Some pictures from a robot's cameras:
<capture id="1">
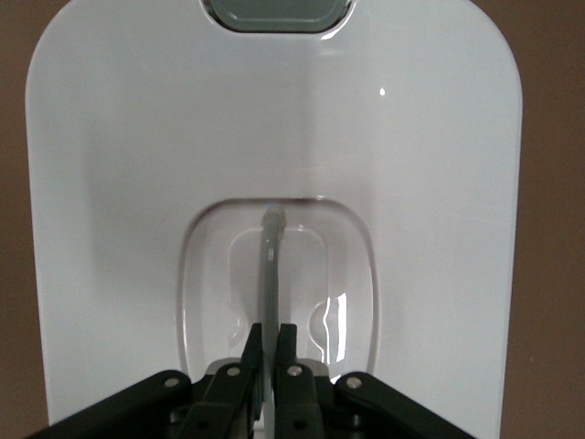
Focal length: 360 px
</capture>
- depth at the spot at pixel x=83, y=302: 6.8in
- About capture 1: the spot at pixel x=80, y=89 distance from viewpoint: 6.3in
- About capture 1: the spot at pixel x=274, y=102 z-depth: 6.5in
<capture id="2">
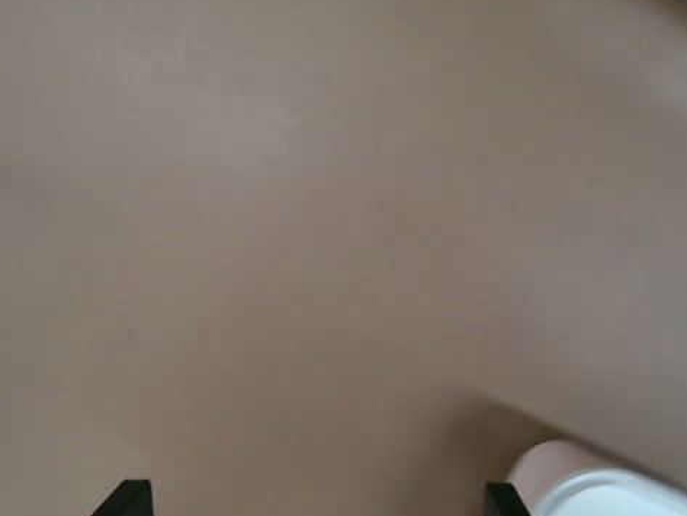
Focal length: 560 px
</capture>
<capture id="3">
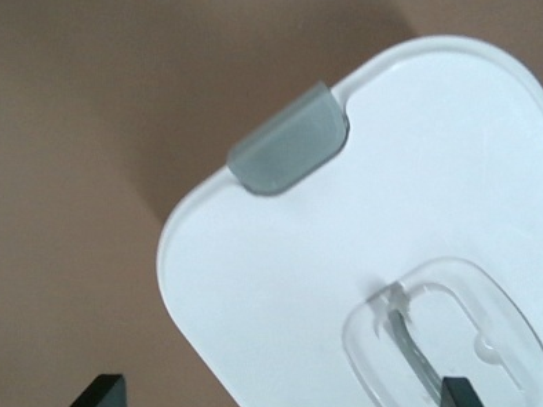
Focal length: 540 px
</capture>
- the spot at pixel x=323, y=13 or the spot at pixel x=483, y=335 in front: the spot at pixel x=483, y=335
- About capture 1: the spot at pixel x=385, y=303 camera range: 7.1in
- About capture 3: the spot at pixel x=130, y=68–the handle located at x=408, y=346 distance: 11.8in
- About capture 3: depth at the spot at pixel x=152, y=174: 17.8in
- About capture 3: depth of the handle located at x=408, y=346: 11.6in
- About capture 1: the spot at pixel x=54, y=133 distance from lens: 6.4in
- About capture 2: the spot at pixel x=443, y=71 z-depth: 23.3in
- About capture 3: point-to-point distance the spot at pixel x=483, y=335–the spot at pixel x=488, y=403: 1.7in
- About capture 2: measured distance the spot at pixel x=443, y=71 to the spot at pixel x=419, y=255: 7.5in
